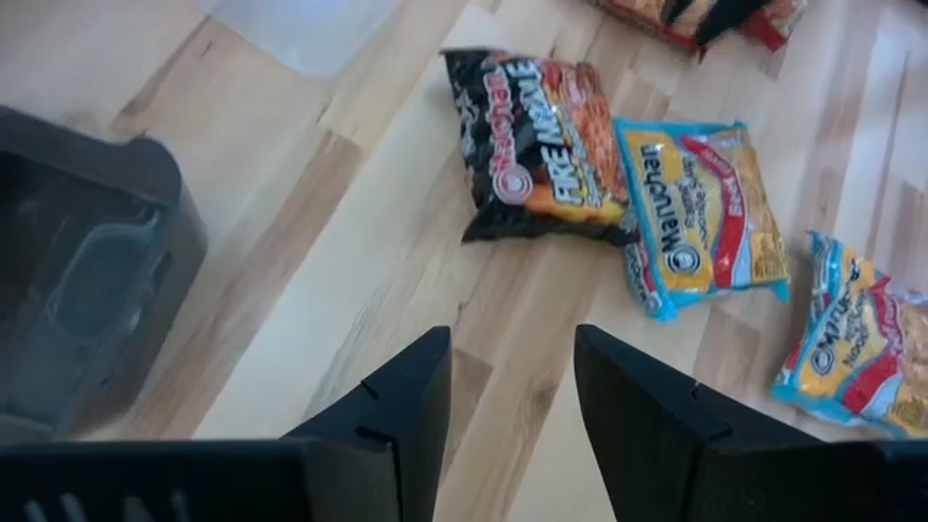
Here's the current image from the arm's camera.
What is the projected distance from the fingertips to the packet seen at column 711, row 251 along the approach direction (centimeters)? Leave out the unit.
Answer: 19.6
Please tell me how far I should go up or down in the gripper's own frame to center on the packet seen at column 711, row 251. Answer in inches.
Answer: 1.6 down
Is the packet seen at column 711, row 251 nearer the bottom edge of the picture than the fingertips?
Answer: no
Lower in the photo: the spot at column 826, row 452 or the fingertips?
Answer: the spot at column 826, row 452
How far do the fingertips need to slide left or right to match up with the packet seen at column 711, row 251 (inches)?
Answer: 5.9 to the right
